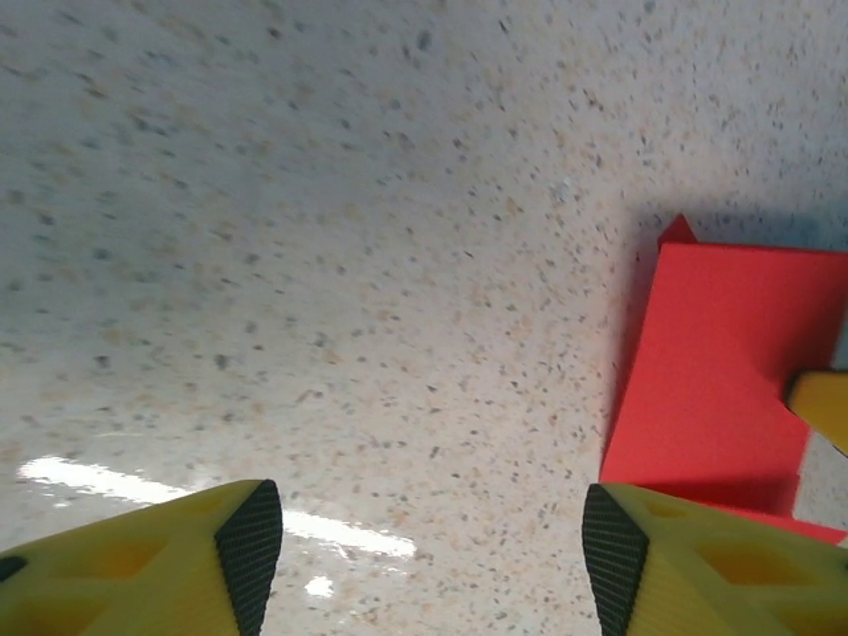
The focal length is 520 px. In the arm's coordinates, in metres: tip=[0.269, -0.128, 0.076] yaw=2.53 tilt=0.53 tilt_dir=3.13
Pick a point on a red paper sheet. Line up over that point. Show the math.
Red paper sheet: pixel (740, 317)
Spot straight below the gripper: (334, 396)
Offset right in the image ≈ 0.148 m
Offset up in the image ≈ 0.016 m
Image right, in the arm's axes = (cos(yaw), sin(yaw)) = (cos(2.53), sin(2.53)) = (-0.819, 0.574)
Image up, in the arm's axes = (-sin(yaw), cos(yaw)) = (-0.574, -0.819)
Move = offset right × image right + offset up × image up = 0.148 × (-0.819, 0.574) + 0.016 × (-0.574, -0.819) = (-0.130, 0.072) m
New position = tip + move = (0.269, -0.128) + (-0.130, 0.072) = (0.139, -0.056) m
Distance to move = √((-0.130)² + 0.072²) = 0.149 m
Lined up already (within 0.02 m)? 0.149 ≥ 0.02, so no
